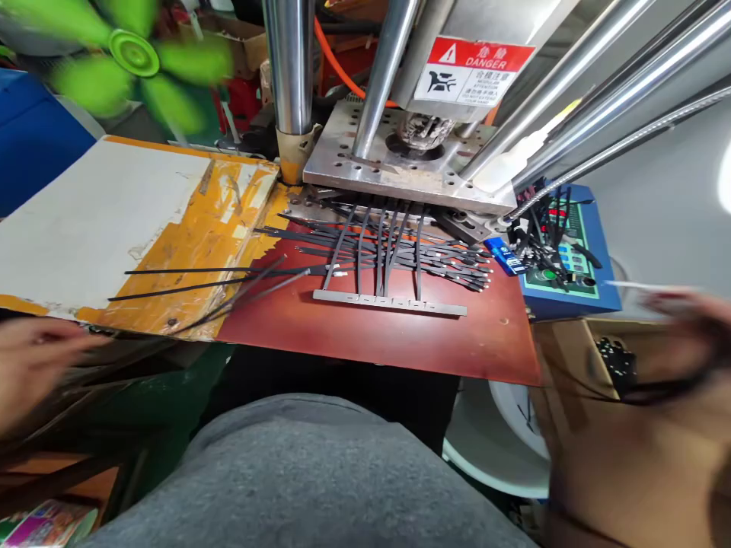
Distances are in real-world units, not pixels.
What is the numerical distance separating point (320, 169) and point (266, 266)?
0.619 ft

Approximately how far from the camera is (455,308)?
0.34 m

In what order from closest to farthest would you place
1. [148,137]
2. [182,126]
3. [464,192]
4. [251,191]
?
[464,192]
[251,191]
[182,126]
[148,137]

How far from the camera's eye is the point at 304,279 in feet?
1.08

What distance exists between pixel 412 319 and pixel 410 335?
3.0 cm

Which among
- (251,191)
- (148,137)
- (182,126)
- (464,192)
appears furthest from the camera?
(148,137)

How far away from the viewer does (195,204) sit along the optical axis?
342 millimetres

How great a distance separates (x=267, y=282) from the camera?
31.2cm

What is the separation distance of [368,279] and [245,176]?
1.041 feet

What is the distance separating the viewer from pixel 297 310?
0.31 m

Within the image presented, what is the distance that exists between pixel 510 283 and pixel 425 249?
0.509ft

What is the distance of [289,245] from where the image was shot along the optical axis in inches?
13.93

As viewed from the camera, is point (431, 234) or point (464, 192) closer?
point (464, 192)

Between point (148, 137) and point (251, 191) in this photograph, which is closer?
point (251, 191)

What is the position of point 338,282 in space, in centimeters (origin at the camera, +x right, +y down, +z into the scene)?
(-4.1, 1.7, 34.1)

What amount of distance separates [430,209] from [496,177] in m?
0.12

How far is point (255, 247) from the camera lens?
338 mm

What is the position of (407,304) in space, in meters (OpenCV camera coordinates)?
(0.054, 0.054, 0.332)

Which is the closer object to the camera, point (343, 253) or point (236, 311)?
point (236, 311)

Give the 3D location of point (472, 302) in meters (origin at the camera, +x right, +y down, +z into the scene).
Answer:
(0.155, 0.056, 0.381)

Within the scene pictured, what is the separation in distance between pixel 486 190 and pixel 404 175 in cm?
11.1

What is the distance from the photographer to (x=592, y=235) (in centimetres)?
60.7

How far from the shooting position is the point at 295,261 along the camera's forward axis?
0.34 m
